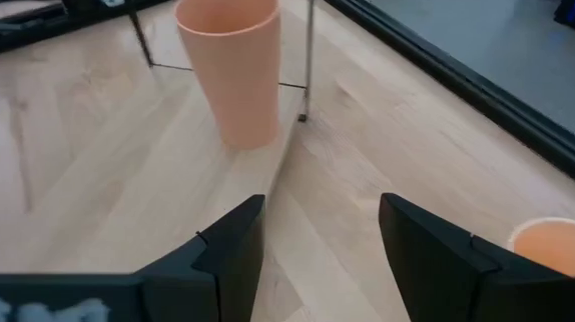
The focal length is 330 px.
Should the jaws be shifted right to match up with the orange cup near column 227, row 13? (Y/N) N
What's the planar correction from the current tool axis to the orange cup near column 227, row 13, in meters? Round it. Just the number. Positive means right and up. (-0.06, 0.07)
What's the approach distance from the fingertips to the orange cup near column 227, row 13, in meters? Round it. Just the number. 0.19
